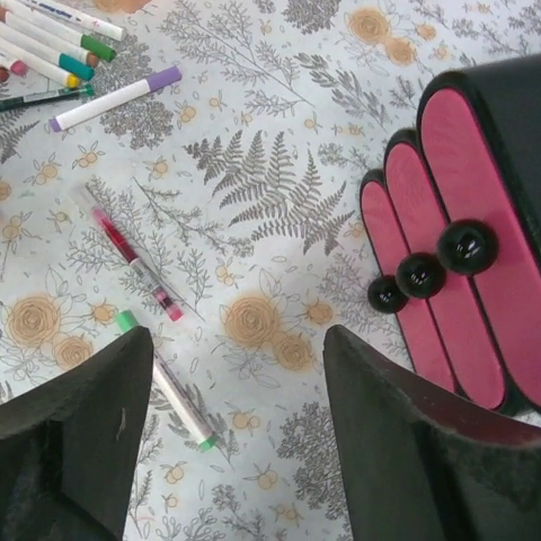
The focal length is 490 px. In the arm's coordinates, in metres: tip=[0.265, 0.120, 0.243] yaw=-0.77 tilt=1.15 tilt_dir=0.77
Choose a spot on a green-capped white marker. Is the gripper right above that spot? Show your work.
Green-capped white marker: pixel (204, 436)
Where the gripper would land: (223, 381)
Error right in the picture ≈ -0.013 m
Error up in the picture ≈ -0.041 m
Picture right, in the arm's axes = (cos(yaw), sin(yaw)) = (cos(-0.77), sin(-0.77)) = (0.718, -0.696)
Picture up, in the arm's axes = (-sin(yaw), cos(yaw)) = (0.696, 0.718)
Move = error right · picture right + error up · picture up = -0.013 · (0.718, -0.696) + (-0.041) · (0.696, 0.718) = (-0.038, -0.020) m
Goal = tip + move = (0.265, 0.120) + (-0.038, -0.020) = (0.227, 0.100) m
Distance to move = √((-0.038)² + (-0.020)²) = 0.043 m
Lined up (within 0.02 m)? 0.043 ≥ 0.02, so no
